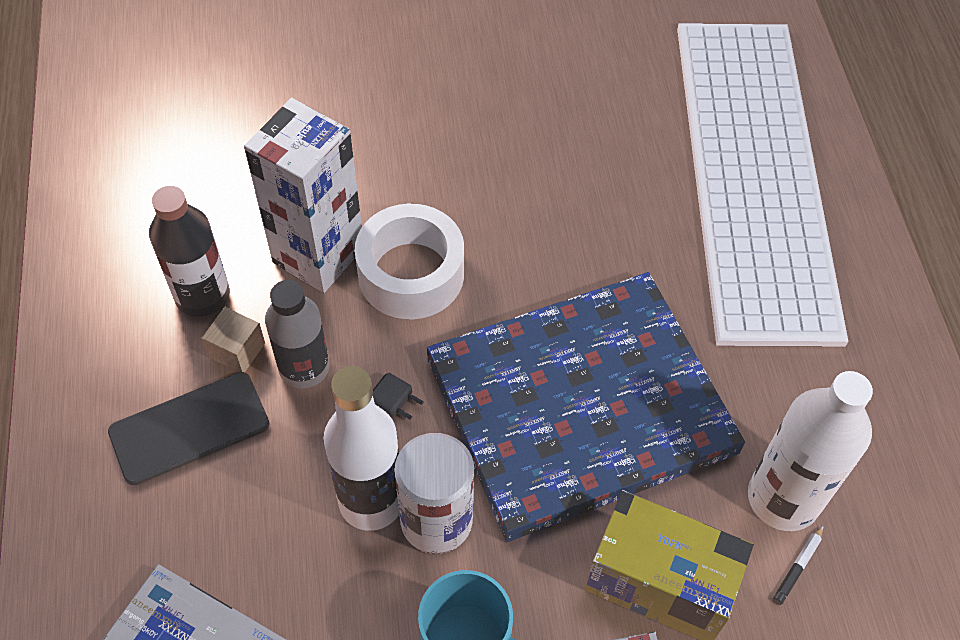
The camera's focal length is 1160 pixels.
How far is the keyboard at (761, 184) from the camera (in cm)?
128.7
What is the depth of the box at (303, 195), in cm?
111.4
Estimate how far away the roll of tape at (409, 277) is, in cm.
121.1
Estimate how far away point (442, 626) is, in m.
1.008
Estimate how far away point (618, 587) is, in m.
0.989
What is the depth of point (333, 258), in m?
1.163
